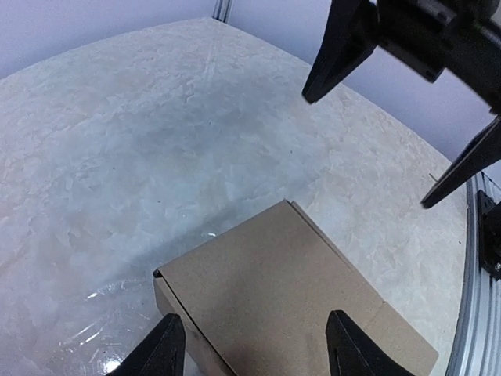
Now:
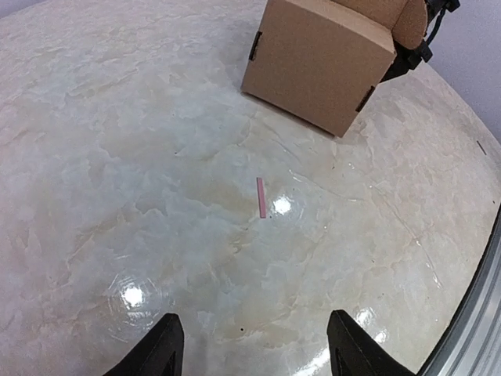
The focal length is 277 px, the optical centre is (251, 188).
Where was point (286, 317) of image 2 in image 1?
out of view
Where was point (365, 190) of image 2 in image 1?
hidden
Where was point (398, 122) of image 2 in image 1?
[345, 201]
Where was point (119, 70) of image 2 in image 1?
[13, 237]
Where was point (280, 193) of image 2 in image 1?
hidden
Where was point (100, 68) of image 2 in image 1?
out of view
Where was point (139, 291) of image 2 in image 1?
out of view
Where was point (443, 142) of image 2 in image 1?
[397, 199]
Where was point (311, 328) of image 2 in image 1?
out of view
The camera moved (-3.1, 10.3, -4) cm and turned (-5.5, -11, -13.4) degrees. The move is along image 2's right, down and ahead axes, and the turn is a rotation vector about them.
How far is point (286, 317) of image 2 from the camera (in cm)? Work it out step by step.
In image 1: out of view, so can't triangulate
Depth ≈ 17.2 cm
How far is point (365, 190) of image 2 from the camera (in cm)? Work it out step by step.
In image 1: hidden, so can't triangulate
Depth ≈ 24.4 cm
